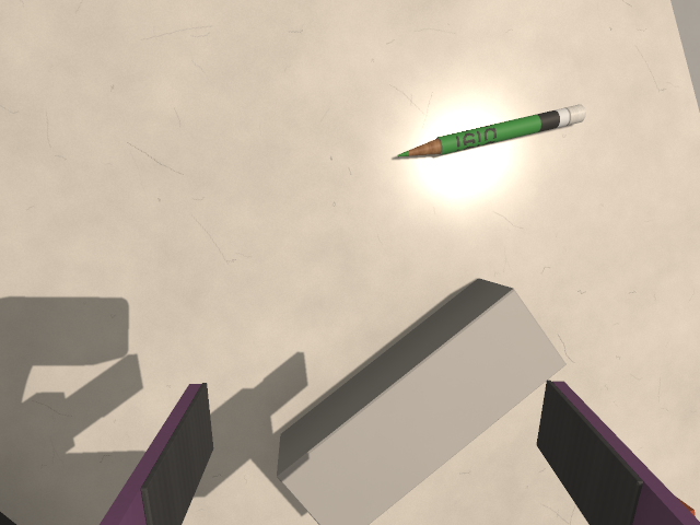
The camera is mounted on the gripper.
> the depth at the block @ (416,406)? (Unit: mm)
204 millimetres
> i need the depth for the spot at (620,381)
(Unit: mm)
266 millimetres
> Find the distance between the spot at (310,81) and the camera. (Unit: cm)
22.4 centimetres
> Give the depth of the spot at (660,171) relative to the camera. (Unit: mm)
256 millimetres
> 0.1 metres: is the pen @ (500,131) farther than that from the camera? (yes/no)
Yes
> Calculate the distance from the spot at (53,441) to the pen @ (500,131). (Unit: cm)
30.8 centimetres
